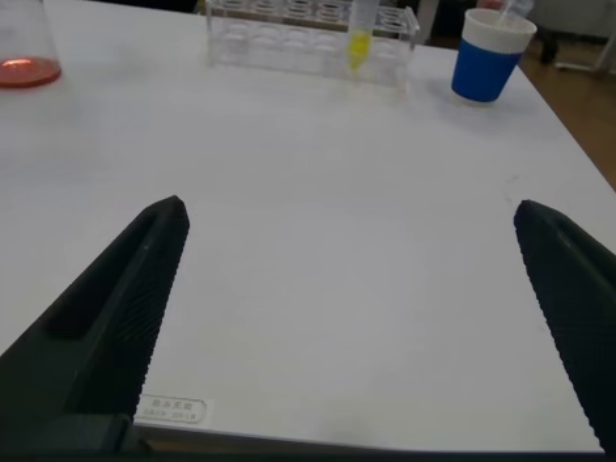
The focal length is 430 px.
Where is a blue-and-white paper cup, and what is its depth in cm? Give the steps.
Location: (493, 45)
Edges: (460, 48), (516, 64)
Span in pixels = sqrt((516 - 460)^2 + (64 - 48)^2) = 58 px
Physical span ≈ 6.4 cm
Distance from the camera = focal length * physical span / span in pixels = 430 * 6.4 / 58 = 47.4 cm
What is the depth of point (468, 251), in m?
0.328
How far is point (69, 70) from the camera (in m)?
0.461
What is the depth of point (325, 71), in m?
0.520
